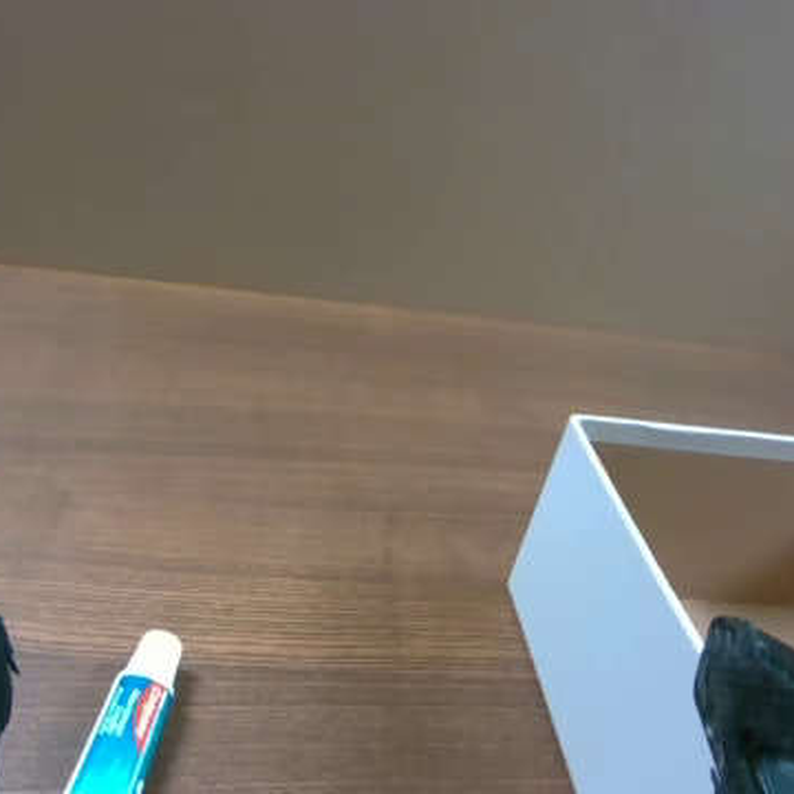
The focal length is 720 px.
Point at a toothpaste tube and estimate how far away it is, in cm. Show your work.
Position in the image: (104, 764)
Opposite edges: (104, 707), (163, 734)
Size in pixels = √((163 - 104)² + (734 - 707)²) = 65 px
Real size ≈ 2.2 cm
Depth = focal length × real size / size in pixels = 720 × 2.2 / 65 = 24.4 cm
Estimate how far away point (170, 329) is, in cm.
52.8
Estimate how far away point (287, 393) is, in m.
0.477
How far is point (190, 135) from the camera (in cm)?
54.3
